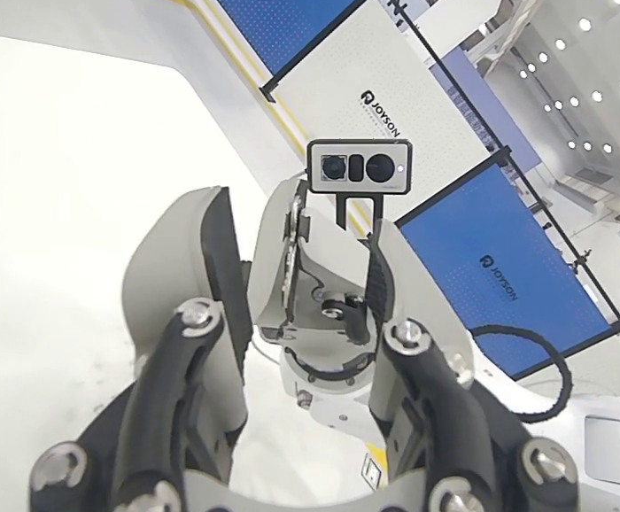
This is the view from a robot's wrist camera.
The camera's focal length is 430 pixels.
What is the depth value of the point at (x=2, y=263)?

The point at (x=2, y=263) sits about 295 mm away.

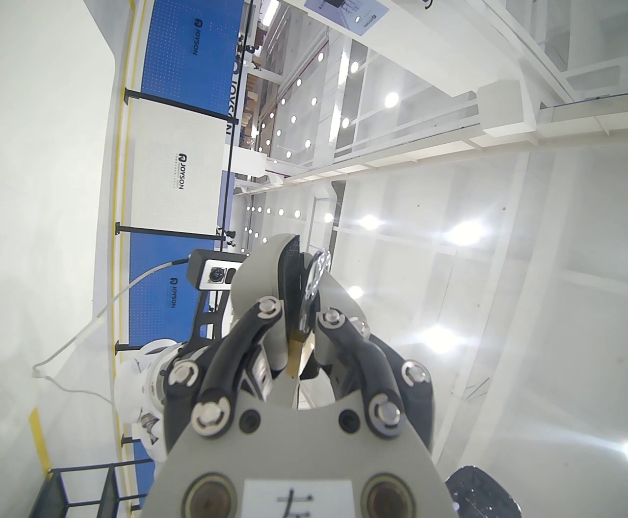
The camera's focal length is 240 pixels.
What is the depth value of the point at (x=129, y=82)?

The point at (x=129, y=82) sits about 2332 mm away.

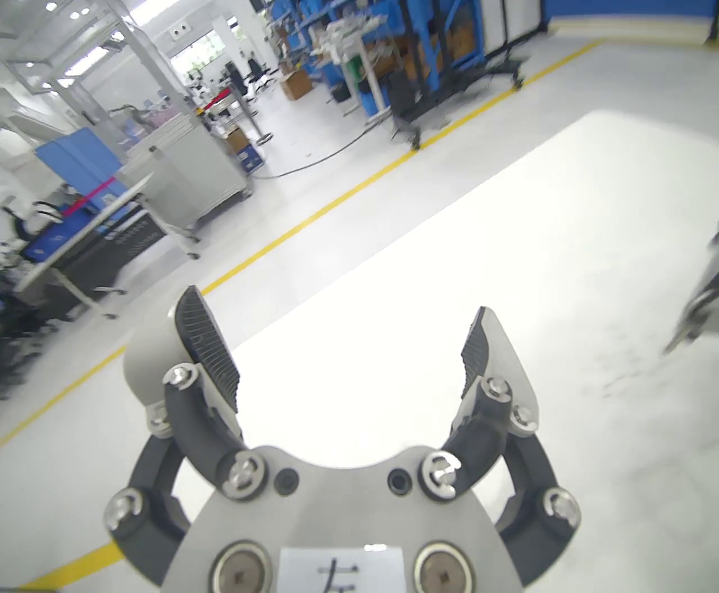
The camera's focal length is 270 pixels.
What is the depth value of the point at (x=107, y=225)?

The point at (x=107, y=225) sits about 2202 mm away.

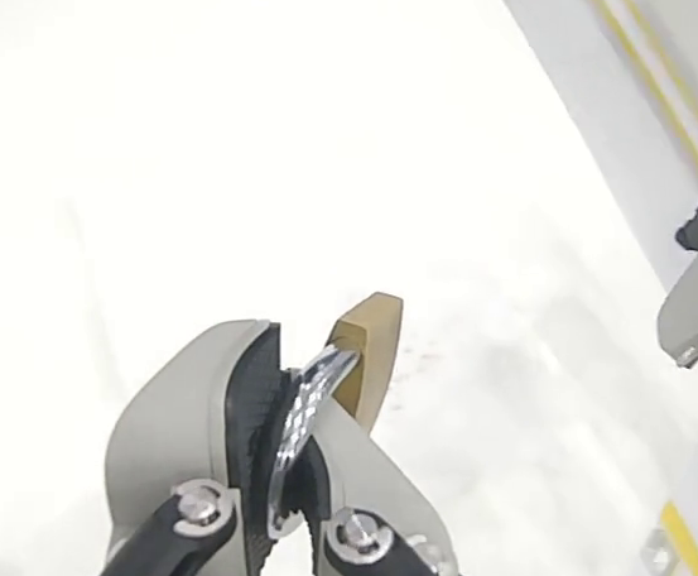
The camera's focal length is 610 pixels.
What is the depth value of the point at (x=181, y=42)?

The point at (x=181, y=42) sits about 366 mm away.

